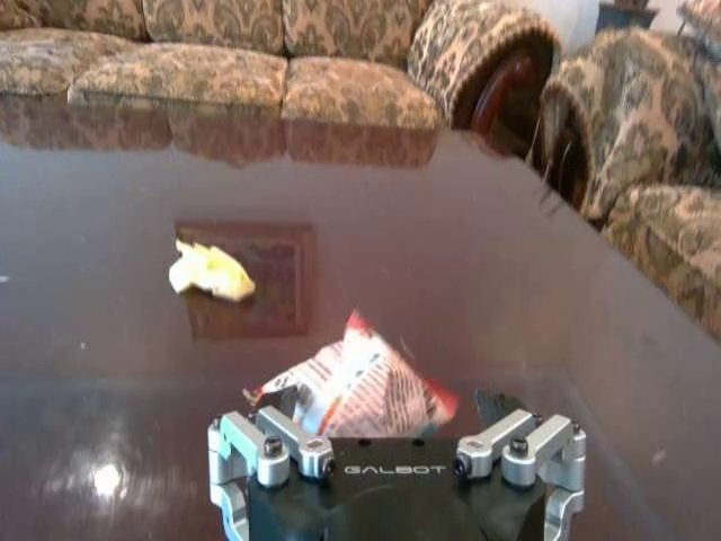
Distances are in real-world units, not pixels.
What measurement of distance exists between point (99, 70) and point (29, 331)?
1012 millimetres

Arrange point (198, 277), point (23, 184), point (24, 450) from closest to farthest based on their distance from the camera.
point (24, 450) → point (198, 277) → point (23, 184)

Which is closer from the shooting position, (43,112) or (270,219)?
(270,219)

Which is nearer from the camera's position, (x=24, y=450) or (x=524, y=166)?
(x=24, y=450)

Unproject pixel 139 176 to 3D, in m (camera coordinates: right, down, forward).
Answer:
(-0.316, -0.105, 0.514)

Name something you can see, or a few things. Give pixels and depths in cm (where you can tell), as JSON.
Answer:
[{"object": "wrapper", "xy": [363, 389]}, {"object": "yellowish scrap", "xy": [211, 273], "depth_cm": 35.1}]

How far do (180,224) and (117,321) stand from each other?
146 millimetres

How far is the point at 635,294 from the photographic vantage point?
43.1 cm

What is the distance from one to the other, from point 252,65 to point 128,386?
1209mm

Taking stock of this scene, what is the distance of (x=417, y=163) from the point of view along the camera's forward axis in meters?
0.655

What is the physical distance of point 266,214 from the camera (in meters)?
0.472

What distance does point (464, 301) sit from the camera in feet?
1.257

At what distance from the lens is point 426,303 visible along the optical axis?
37.5 cm

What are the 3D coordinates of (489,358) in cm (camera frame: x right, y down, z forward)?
(11.3, 5.5, 32.7)

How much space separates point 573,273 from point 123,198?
1.869 feet

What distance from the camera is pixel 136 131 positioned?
0.634 meters

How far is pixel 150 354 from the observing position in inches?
11.30

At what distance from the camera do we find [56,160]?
522 mm
